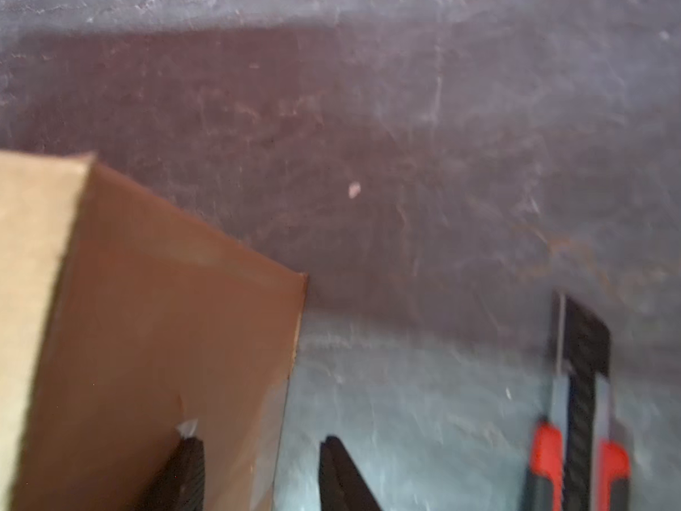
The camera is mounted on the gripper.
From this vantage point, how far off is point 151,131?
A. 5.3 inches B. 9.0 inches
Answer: B.
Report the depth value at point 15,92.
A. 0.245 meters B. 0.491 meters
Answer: A.
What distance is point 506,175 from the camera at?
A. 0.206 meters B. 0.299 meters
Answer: A.
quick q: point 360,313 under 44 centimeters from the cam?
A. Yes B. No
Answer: A.
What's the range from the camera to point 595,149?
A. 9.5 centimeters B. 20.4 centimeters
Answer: B.
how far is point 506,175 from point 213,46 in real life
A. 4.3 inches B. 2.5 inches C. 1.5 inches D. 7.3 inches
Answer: D.
